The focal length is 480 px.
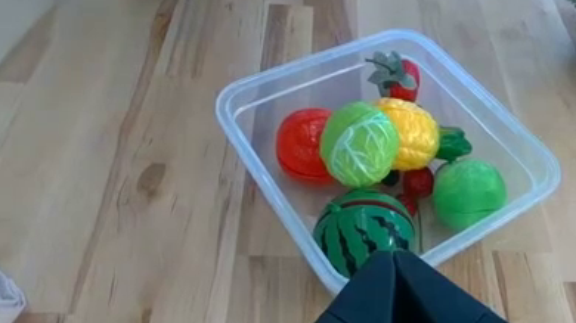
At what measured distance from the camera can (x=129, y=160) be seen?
15.21 inches

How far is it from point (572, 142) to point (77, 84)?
1.449ft

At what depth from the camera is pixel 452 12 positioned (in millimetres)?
532

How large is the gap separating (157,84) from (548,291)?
1.186 ft

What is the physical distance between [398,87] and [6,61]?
0.345m

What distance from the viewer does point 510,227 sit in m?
0.347

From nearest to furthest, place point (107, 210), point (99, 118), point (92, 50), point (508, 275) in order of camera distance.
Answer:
point (508, 275) → point (107, 210) → point (99, 118) → point (92, 50)

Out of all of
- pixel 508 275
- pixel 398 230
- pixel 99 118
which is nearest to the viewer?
pixel 398 230

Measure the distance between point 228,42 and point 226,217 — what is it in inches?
8.11

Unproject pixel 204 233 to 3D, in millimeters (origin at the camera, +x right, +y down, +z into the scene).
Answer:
(-58, 52, 344)

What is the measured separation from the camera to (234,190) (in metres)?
0.368

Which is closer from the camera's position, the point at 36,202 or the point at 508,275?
the point at 508,275

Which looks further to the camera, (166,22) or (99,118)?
(166,22)

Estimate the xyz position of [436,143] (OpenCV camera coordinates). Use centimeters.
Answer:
(10.8, -1.3, 33.7)

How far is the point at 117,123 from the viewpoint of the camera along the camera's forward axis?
41.1cm

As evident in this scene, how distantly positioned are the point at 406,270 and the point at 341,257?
184 millimetres

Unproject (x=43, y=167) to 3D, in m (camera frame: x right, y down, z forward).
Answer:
(-0.181, 0.005, 0.381)

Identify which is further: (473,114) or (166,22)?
(166,22)

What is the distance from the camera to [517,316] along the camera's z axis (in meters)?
0.303

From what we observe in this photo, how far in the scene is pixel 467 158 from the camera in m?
0.351

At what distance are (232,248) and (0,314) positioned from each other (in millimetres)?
136

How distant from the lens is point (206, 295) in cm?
31.4

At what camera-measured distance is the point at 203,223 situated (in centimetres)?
35.0
